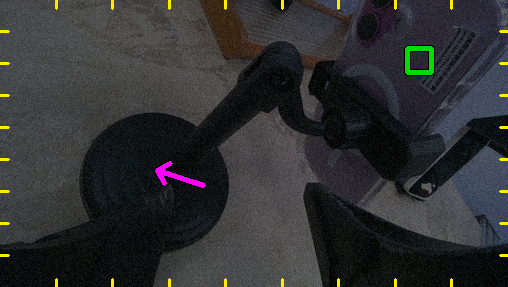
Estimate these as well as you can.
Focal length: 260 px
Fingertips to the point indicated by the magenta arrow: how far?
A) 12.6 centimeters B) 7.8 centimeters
B) 7.8 centimeters
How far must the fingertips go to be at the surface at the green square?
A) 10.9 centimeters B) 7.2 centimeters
A) 10.9 centimeters
